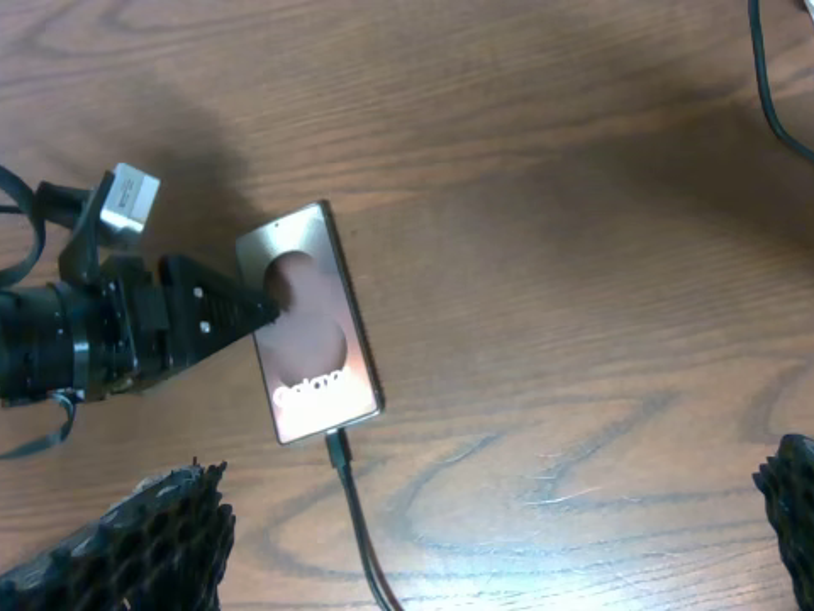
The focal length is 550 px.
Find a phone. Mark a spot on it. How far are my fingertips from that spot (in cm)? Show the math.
Where the fingertips would meet: at (473, 505), depth ≈ 9.5 cm
Phone: at (316, 362), depth ≈ 38.7 cm
Ahead = object depth - fingertip depth = 38.7 - 9.5 = 29.2 cm
Right of the fingertips ≈ -11.1 cm
Down from the fingertips ≈ 0.7 cm
Straight-line distance = √(ahead² + right² + down²) = √(29.2² + (-11.1)² + 0.7²) = 31.2 cm
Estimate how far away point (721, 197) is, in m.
0.374
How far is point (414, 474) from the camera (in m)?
0.363
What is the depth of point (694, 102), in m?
0.393
